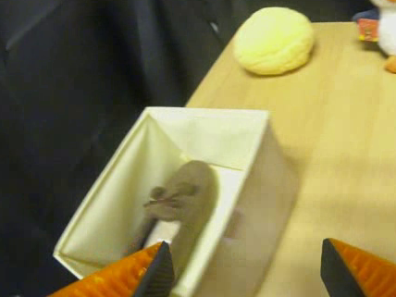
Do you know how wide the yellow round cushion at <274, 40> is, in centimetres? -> ~16.8 centimetres
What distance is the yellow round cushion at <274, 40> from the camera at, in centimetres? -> ~55.1 centimetres
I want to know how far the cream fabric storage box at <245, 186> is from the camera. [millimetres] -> ~287 millimetres
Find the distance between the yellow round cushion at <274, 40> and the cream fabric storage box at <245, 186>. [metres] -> ~0.367 metres
